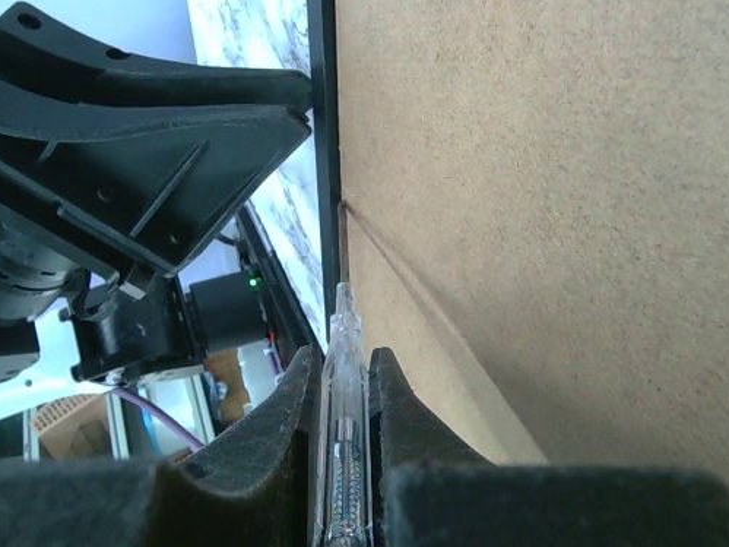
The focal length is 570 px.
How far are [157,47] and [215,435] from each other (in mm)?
2032

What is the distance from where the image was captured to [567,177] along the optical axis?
99mm

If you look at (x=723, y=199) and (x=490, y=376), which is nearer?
(x=723, y=199)

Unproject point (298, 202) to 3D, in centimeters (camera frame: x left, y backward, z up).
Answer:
(3.7, -33.0, 4.0)

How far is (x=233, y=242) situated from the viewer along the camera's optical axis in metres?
0.547

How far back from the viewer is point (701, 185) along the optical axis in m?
0.074

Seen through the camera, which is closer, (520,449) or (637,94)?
(637,94)

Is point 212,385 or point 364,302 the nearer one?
point 364,302

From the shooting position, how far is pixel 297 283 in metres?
0.392

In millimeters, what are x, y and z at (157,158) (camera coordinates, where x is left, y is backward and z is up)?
(74, -207, 41)

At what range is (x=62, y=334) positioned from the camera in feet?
1.394

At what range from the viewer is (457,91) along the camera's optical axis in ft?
0.408

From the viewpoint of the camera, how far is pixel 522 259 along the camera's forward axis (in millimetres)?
118

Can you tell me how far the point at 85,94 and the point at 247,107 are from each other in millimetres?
71

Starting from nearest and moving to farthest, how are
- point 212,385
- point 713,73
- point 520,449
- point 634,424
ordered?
point 713,73 < point 634,424 < point 520,449 < point 212,385

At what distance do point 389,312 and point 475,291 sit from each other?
0.065m

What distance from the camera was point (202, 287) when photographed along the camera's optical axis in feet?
1.534

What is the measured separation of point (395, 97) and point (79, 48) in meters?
0.136

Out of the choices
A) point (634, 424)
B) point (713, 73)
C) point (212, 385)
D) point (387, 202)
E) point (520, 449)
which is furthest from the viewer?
point (212, 385)

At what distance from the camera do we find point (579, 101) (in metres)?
0.091

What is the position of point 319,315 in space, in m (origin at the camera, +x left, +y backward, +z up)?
(0.028, -0.354, -0.026)

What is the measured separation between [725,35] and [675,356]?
4.5 cm

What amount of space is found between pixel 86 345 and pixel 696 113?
0.432 meters
